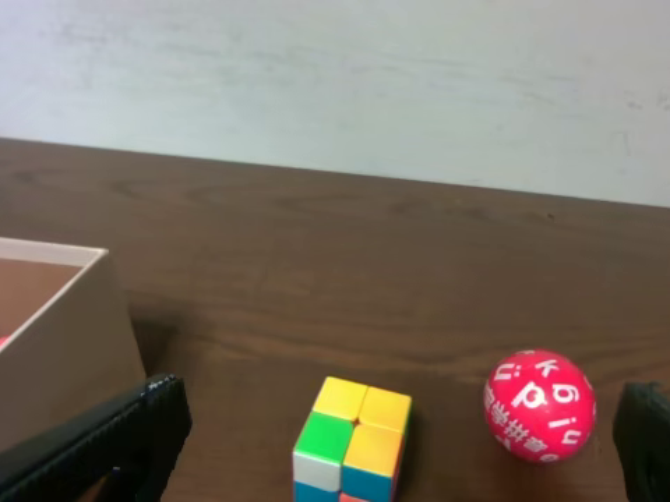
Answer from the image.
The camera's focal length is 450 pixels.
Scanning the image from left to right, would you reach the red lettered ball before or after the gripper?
after
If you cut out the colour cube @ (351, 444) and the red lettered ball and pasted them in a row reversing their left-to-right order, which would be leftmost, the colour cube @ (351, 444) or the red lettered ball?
the red lettered ball
